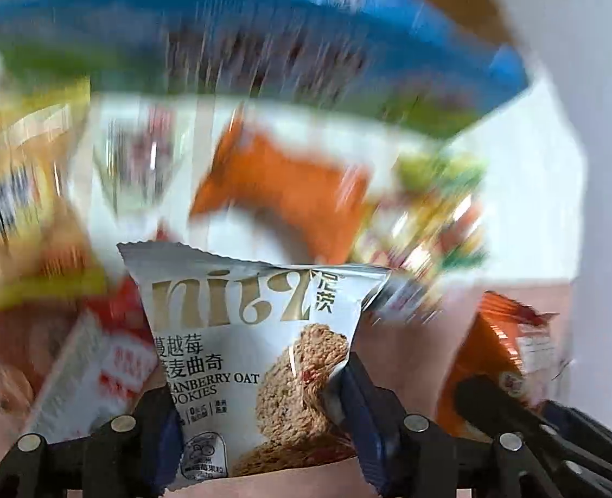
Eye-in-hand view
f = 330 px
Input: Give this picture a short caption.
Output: Gripper with a cookie packet among blurred snacks
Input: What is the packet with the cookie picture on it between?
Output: The two dark gripper fingers
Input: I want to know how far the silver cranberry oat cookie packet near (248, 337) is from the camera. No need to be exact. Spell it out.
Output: nine centimetres
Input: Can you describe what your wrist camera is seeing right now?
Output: A silvery-white packet of cranberry oat cookies is right in front of my dark gripper fingers. Behind it, blurred by motion, are several colourful snack packets in orange, yellow and red, with a large blue package across the top. They lie over a pale surface and a pinkish one.
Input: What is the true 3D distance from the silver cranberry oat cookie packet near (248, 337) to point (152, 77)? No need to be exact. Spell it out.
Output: twenty-one centimetres
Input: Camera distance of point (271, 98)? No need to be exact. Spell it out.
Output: twenty-four centimetres
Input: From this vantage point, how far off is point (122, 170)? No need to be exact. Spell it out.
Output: twenty centimetres
